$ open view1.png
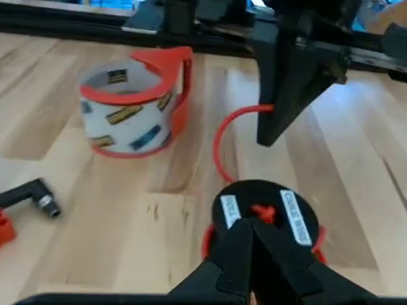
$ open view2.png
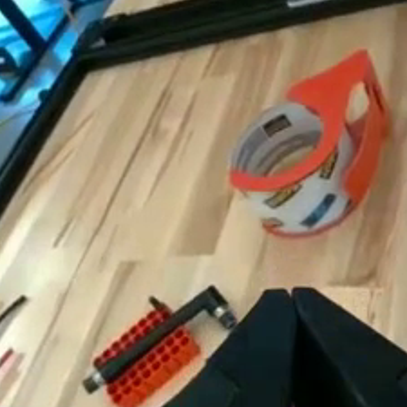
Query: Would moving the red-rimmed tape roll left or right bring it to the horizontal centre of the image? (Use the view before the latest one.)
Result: right
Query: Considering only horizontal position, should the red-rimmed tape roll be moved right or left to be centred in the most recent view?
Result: left
